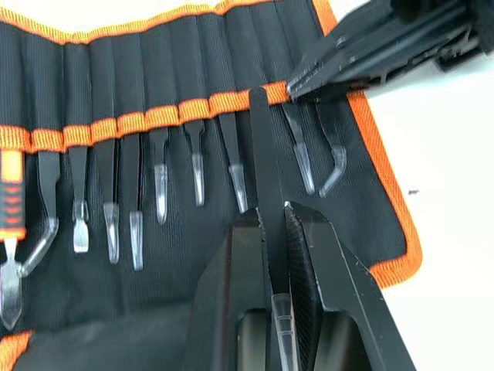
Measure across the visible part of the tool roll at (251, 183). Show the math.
True span ≈ 16.7 cm
Opposite edges: (26, 190), (394, 179)
Span in the image = √((394 - 26)² + (190 - 179)²) = 368 px
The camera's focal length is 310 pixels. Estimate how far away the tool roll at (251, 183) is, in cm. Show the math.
Depth = focal length · true span / span in the image = 310 · 16.7 / 368 = 14.1 cm
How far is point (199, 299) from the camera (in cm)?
6.2
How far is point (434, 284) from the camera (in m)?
0.12
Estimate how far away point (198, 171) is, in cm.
14.0
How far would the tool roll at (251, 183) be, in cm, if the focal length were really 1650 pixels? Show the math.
Depth = focal length · true span / span in the image = 1650 · 16.7 / 368 = 74.9 cm
